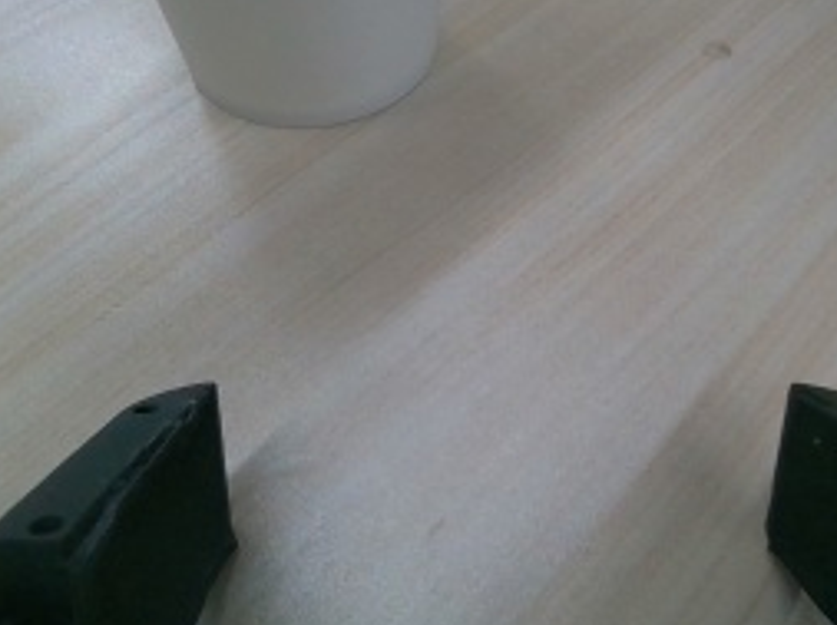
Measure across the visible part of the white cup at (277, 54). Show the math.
Real size ≈ 4.9 cm
Edge pixels: (183, 54), (431, 54)
Apparent size = 431 − 183 = 248 px
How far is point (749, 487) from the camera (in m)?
0.106
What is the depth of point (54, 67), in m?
0.154
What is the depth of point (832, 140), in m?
0.142
